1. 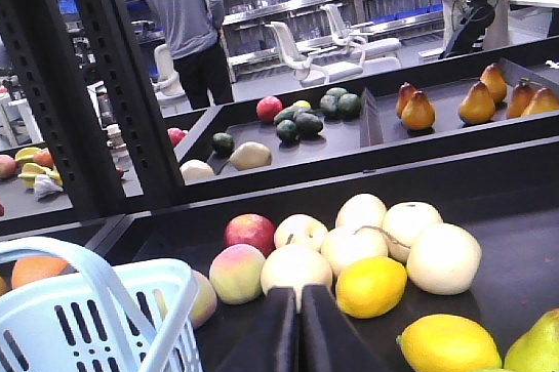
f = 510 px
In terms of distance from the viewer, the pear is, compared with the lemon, farther.
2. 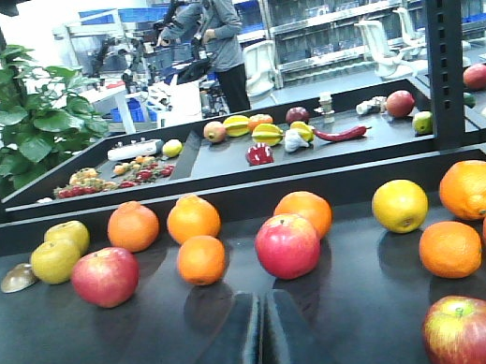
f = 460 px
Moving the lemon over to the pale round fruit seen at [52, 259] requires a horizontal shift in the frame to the left.
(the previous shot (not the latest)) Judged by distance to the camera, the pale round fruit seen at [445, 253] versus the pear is closer.
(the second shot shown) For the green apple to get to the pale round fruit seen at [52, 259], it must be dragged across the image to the left.
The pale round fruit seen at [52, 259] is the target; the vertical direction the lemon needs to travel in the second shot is down.
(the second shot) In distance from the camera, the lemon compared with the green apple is closer.
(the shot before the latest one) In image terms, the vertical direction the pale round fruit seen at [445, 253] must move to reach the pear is up.
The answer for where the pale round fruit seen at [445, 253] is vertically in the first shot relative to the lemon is up.
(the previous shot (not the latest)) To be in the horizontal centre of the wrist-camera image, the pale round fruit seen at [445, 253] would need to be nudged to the left.
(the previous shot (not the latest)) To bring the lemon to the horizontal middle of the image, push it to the left.
